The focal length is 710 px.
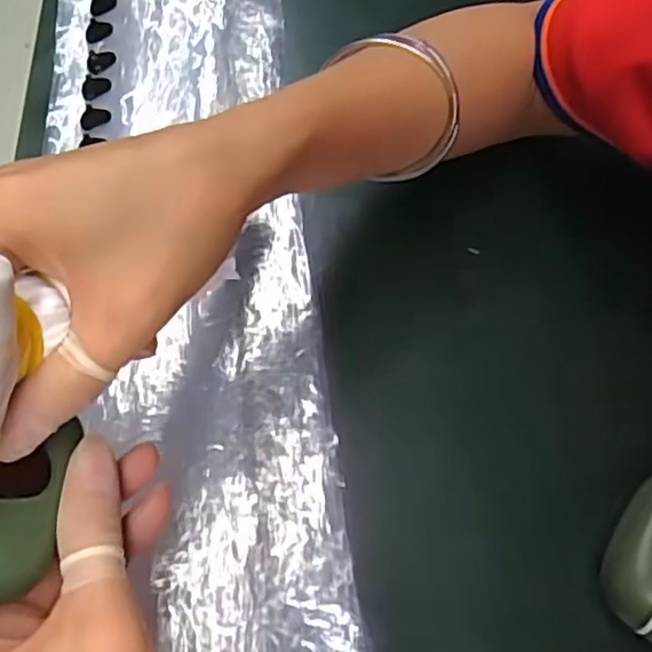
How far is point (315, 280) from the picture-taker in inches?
13.37

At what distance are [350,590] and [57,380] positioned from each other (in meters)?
0.157

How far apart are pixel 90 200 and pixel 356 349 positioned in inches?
7.06

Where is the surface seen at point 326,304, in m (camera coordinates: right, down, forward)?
(-0.001, -0.011, 0.336)

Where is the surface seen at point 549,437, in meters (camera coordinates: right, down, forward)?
(0.090, 0.043, 0.321)

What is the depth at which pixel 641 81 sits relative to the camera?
0.270 meters

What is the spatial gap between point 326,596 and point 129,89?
27.1 centimetres

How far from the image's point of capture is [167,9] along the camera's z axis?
0.397m

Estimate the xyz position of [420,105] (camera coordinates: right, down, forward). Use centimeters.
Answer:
(3.6, -8.5, 27.0)

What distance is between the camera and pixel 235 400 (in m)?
0.314

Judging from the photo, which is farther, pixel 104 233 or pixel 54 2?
pixel 54 2

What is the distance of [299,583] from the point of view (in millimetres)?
286

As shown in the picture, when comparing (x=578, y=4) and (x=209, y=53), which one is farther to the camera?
(x=209, y=53)

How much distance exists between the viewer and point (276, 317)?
332 mm

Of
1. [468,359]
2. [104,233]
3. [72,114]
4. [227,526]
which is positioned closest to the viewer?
[104,233]

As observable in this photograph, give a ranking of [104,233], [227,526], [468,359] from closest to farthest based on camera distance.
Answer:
[104,233] < [227,526] < [468,359]

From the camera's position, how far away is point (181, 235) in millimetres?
183

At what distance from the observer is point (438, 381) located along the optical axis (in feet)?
1.076

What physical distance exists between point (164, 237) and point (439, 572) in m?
0.183

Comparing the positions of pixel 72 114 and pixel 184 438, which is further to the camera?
pixel 72 114

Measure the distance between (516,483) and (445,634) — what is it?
0.064 meters

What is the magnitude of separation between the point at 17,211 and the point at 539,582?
9.34 inches

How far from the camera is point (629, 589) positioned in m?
0.282
